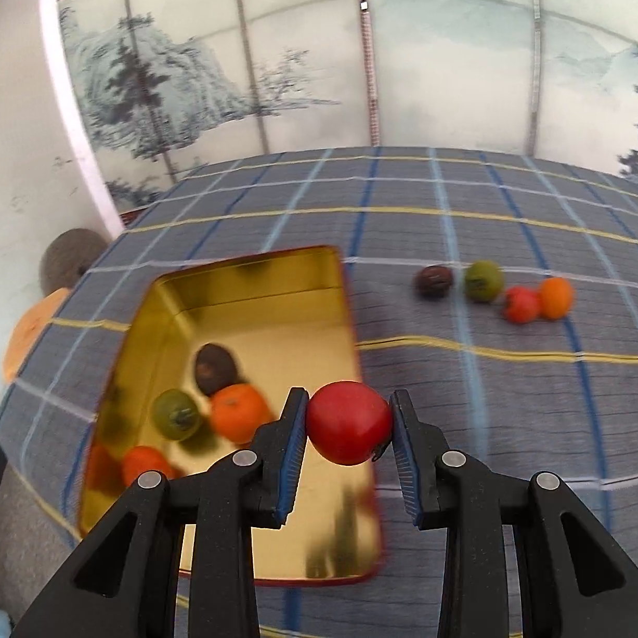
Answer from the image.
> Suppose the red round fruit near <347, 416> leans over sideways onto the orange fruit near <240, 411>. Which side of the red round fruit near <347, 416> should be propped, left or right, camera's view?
Left
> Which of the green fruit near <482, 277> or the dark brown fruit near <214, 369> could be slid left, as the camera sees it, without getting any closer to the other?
The dark brown fruit
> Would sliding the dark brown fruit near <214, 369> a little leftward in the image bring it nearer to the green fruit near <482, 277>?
No
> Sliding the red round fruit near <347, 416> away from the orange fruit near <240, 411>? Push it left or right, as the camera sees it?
Right
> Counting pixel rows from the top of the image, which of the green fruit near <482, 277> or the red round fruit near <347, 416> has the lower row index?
The green fruit
